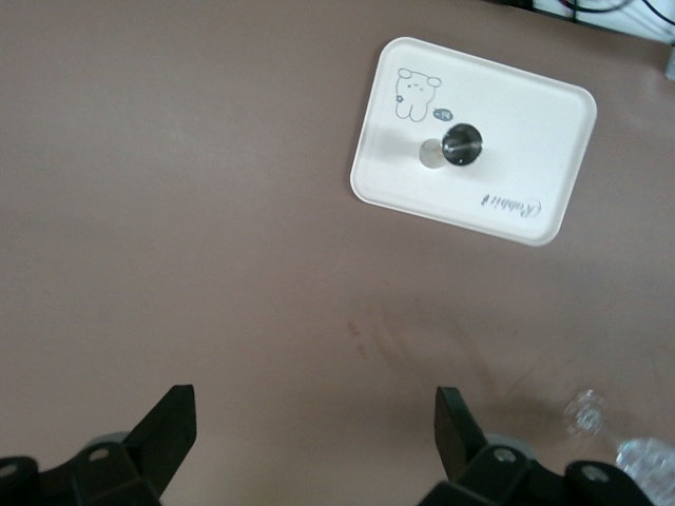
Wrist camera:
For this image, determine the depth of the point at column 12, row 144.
53.0 centimeters
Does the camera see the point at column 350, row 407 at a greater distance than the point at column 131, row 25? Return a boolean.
True
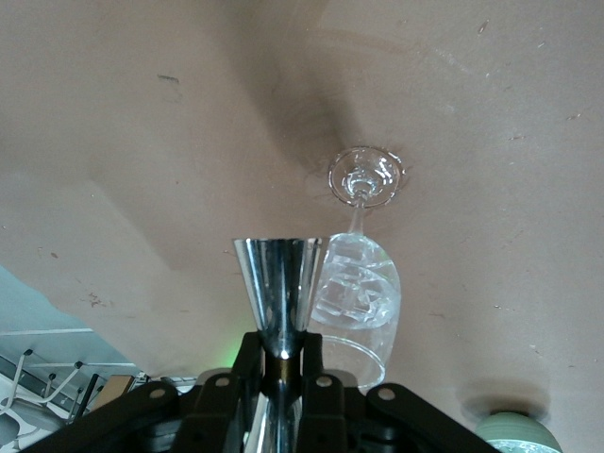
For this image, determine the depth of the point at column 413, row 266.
42.2 centimeters
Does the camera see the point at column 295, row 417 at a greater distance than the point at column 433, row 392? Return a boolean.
False
